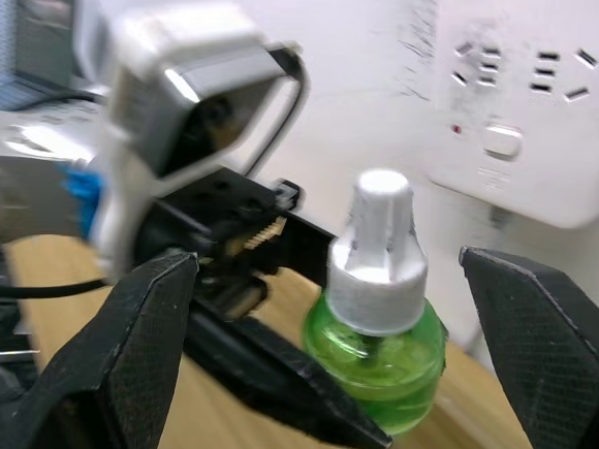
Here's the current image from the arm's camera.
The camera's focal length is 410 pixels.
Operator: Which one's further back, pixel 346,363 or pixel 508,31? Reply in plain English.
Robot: As for pixel 346,363 and pixel 508,31, the farther away is pixel 508,31.
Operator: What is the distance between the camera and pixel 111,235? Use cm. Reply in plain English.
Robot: From the lens, pixel 111,235 is about 14.4 cm away.
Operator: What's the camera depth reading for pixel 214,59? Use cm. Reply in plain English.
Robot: Pixel 214,59 appears at a camera distance of 11.5 cm.
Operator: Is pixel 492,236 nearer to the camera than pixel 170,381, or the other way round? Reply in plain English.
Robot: Weighing pixel 170,381 against pixel 492,236 for camera distance, the nearer is pixel 170,381.
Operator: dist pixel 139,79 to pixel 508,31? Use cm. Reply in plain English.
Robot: The direct distance between pixel 139,79 and pixel 508,31 works out to 15.9 cm.
